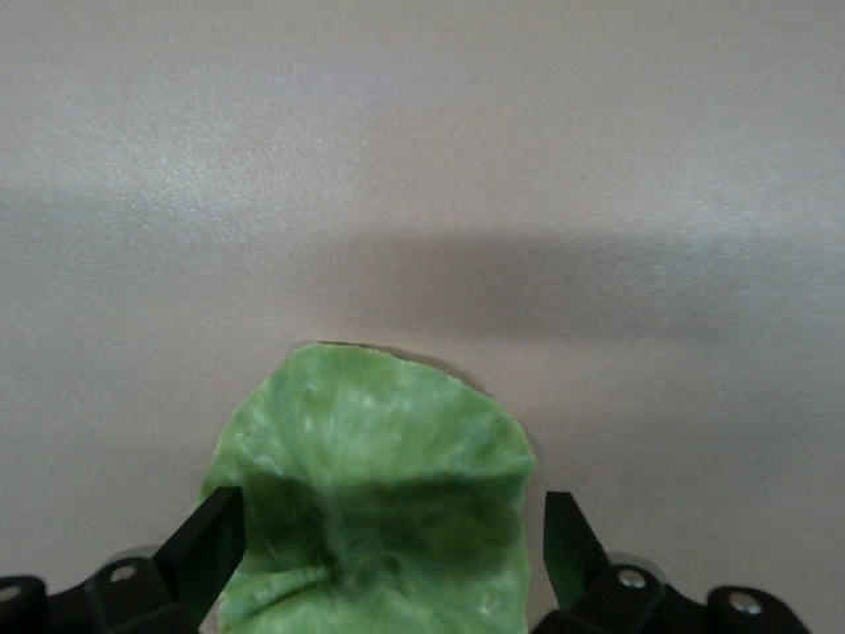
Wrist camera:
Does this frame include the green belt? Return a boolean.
false

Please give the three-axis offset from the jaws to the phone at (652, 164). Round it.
The camera can't see the phone from here.

